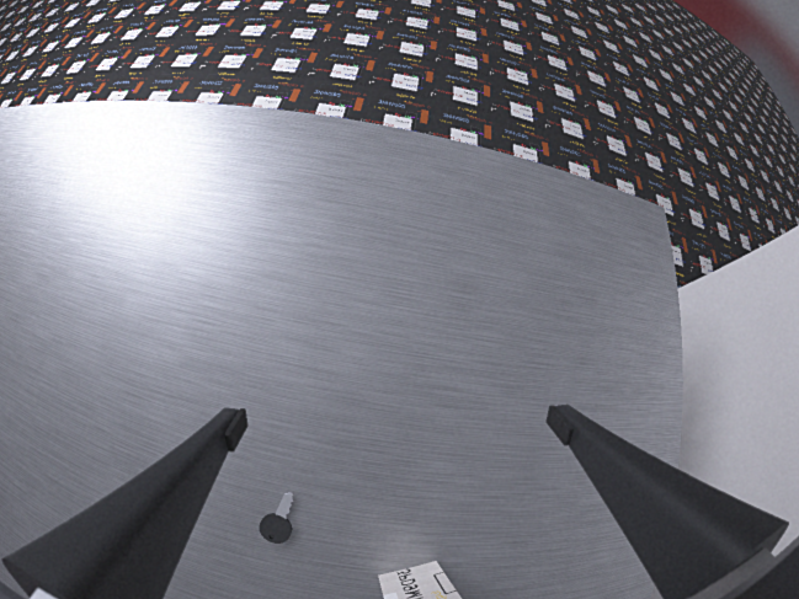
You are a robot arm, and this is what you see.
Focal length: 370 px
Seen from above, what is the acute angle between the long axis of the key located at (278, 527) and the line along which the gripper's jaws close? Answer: About 86 deg
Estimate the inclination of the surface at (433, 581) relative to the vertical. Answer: About 0 deg
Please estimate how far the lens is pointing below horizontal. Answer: About 72 deg
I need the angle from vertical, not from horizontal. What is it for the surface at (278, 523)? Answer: About 89 deg
